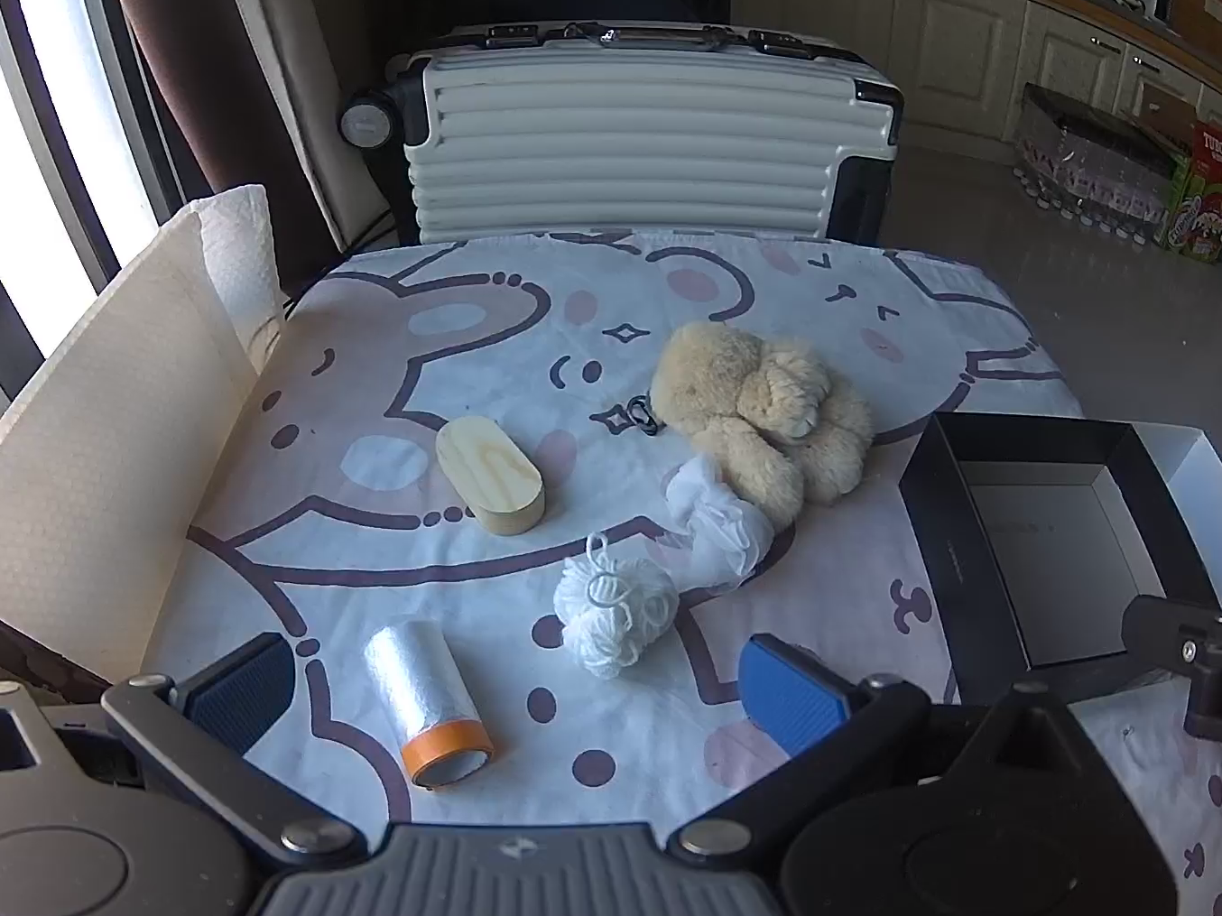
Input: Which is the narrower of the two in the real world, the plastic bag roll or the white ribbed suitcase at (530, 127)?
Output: The plastic bag roll
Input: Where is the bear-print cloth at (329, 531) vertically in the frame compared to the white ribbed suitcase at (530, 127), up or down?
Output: Down
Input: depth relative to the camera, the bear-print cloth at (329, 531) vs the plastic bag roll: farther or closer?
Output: Farther
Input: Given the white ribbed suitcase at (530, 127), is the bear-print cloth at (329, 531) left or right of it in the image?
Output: Left
